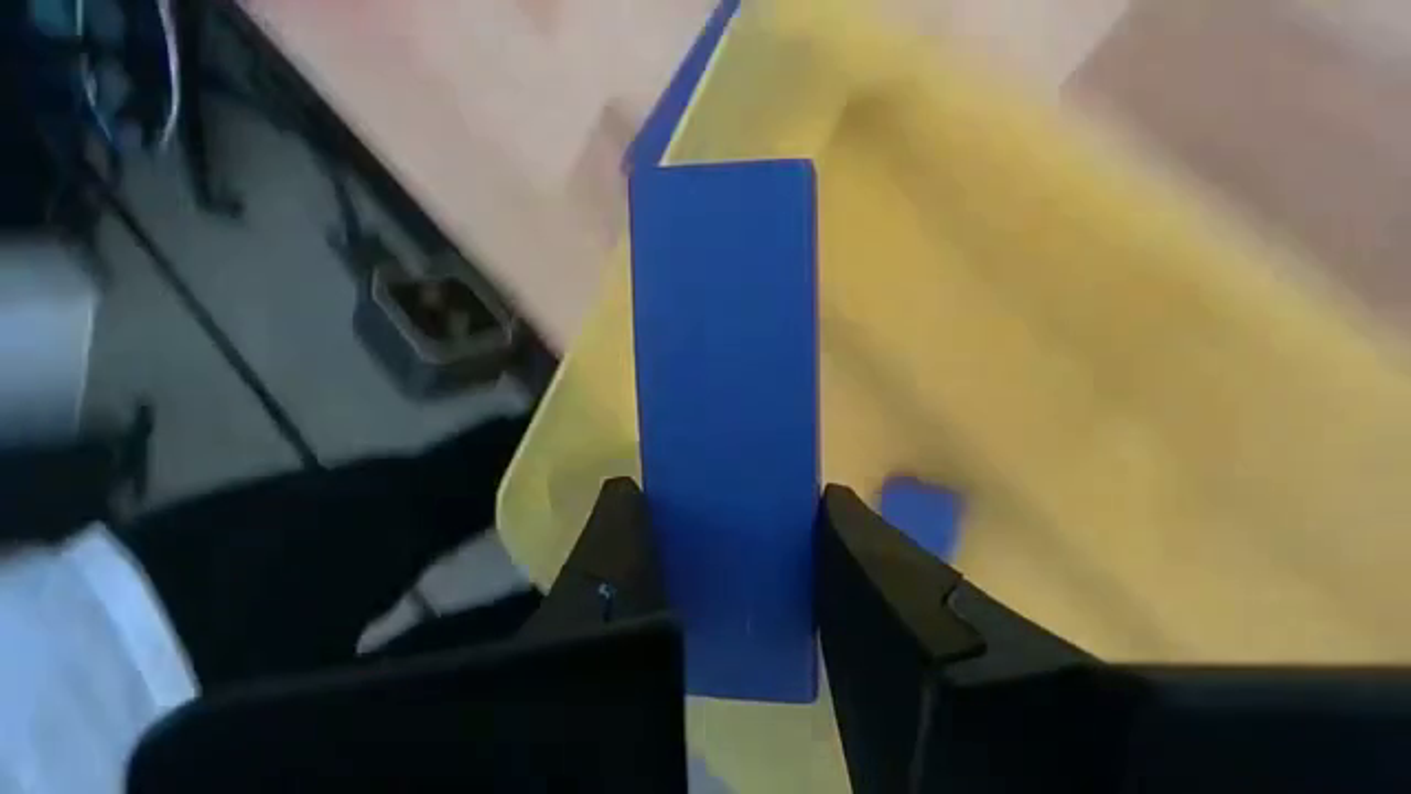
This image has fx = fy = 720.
Lengthwise, the blue block at (726, 376) comes in at around 0.071 metres.
The blue block at (726, 376) measures 0.023 metres across.
